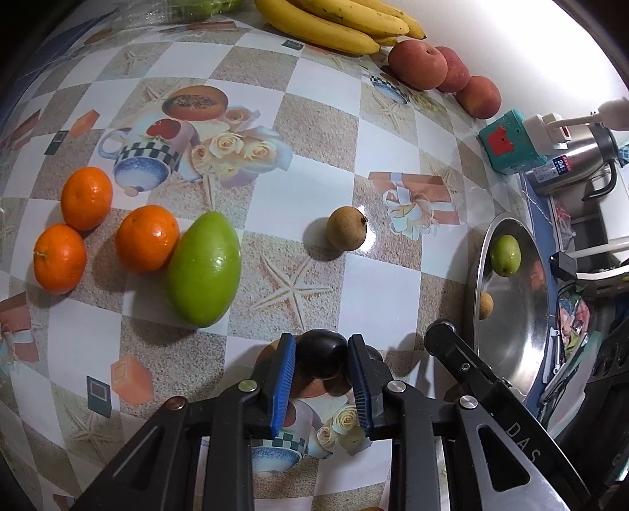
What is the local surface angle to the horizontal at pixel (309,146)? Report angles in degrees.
0
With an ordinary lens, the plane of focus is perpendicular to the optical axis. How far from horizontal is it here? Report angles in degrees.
22
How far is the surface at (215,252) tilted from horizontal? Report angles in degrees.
21
